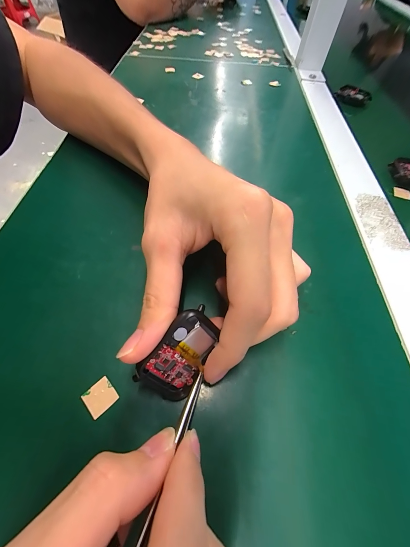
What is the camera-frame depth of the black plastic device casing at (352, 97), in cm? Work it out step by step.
Opposite edges: (335, 92), (368, 103)
Real size across the line of sight: about 5.2 cm
Apparent size = sqrt((368 - 335)^2 + (103 - 92)^2) = 35 px
Focal length: about 230 px
Depth = focal length * real size / apparent size = 230 * 5.2 / 35 = 34.2 cm
